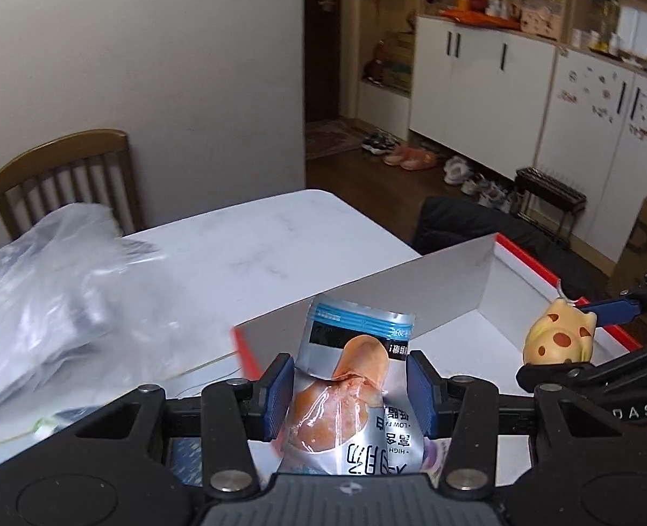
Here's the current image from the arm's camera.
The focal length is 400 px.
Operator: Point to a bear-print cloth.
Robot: Not found
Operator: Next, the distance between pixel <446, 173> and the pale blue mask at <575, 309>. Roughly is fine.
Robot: Not in frame
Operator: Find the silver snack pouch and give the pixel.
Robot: <349, 407>
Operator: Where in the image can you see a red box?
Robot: <467, 278>
